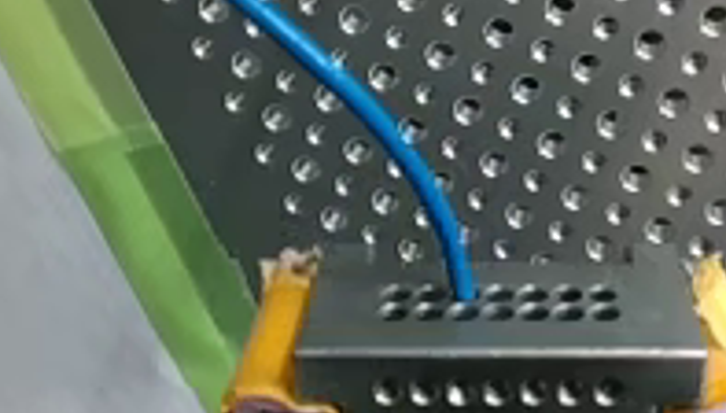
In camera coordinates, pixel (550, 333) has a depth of 108mm.
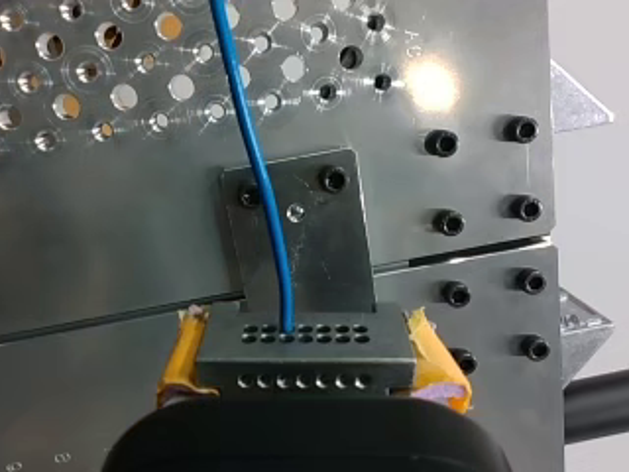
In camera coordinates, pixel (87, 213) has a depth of 213mm.
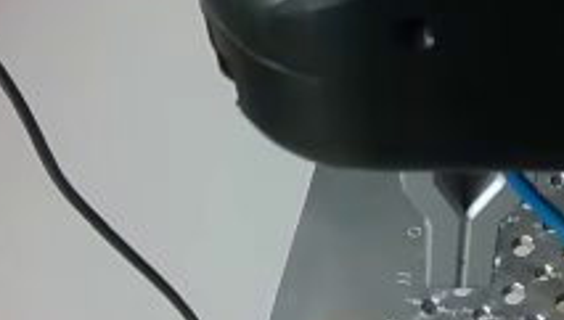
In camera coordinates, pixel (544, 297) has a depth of 286mm.
